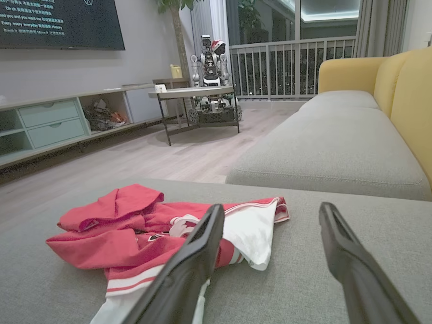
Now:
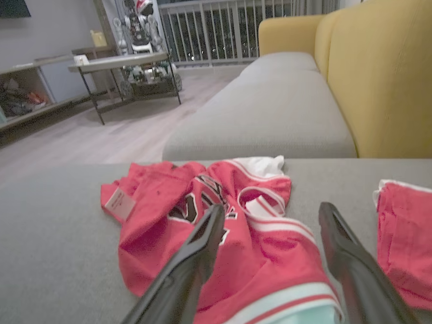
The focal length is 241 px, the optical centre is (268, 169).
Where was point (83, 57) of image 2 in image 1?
[162, 86]
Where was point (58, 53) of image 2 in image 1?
[141, 81]
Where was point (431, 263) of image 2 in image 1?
out of view
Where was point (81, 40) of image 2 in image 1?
[161, 72]
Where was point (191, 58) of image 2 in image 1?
[252, 92]
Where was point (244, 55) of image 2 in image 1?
[301, 92]
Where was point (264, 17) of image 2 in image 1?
[325, 59]
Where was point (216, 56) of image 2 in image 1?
[275, 92]
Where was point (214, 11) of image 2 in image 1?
[278, 52]
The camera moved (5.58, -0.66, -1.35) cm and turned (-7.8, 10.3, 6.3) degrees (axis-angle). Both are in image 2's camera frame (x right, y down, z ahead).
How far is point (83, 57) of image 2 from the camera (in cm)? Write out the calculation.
Match in image 1: (162, 86)
Lens distortion: too large to triangulate
Estimated depth ~ 174.9 cm
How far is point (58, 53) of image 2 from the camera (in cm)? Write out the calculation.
Match in image 1: (141, 81)
Lens distortion: too large to triangulate
Estimated depth ~ 224.2 cm
